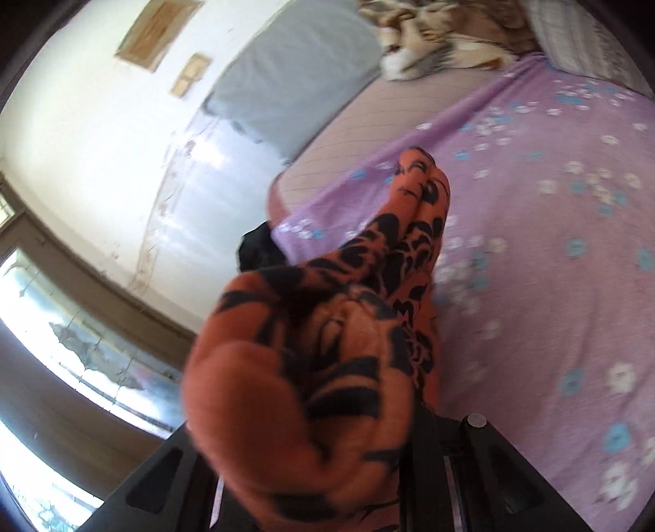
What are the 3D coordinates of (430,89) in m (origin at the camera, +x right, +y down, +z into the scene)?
(0.204, -0.410, 0.368)

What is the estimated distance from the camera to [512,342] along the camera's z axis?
18.2 centimetres

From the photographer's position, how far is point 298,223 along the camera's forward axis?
579mm

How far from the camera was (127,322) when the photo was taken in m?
0.93

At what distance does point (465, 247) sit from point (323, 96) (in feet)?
1.75

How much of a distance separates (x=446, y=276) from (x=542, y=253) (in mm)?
126

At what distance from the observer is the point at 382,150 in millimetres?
449

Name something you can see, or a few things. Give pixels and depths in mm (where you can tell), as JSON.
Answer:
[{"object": "patterned blanket", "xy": [442, 37]}, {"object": "grey pillow", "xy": [295, 77], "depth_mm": 483}, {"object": "orange garment", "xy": [327, 351]}]

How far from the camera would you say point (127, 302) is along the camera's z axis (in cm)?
97.8

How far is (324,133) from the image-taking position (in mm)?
545

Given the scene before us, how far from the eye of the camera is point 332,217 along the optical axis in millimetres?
555

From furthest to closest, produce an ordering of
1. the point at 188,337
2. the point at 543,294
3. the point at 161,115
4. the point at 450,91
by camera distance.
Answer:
1. the point at 188,337
2. the point at 161,115
3. the point at 450,91
4. the point at 543,294

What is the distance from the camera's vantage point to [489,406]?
0.553 ft

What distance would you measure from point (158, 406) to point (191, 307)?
0.57 meters

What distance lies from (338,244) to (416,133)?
1.000 feet

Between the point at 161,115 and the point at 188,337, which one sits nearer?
the point at 161,115

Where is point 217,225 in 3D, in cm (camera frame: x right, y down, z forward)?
(-45.5, -24.9, 90.7)

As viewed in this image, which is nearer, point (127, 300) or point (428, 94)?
point (428, 94)
